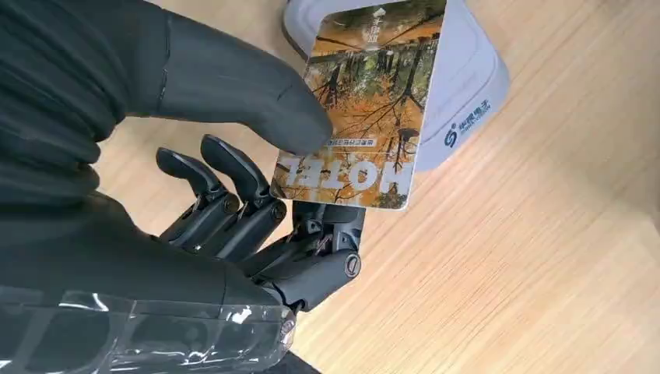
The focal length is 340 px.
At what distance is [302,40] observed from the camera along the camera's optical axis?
0.622 feet

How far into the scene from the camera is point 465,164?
23.8cm

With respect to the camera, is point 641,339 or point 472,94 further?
point 641,339

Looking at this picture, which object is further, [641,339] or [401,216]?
[641,339]

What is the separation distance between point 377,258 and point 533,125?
14.8cm

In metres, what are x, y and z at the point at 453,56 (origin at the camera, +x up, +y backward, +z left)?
(0.079, -0.198, -0.072)

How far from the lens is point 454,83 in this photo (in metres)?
0.20

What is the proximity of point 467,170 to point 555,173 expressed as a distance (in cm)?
7.5

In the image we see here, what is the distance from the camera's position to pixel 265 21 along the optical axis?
0.19 metres

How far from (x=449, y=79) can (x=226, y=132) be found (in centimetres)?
13.9

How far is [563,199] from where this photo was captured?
0.860 ft

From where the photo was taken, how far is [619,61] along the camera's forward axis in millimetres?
241

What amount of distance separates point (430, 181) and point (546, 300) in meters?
0.16

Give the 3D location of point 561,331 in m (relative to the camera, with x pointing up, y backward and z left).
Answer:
(-0.126, -0.297, -0.205)

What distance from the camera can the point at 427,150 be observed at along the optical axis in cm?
21.4

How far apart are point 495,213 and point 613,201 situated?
4.38 inches

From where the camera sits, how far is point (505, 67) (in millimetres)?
218

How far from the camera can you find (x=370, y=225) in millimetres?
228

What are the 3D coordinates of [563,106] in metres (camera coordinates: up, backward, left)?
(0.060, -0.241, -0.168)

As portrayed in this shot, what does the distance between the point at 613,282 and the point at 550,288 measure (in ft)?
0.22
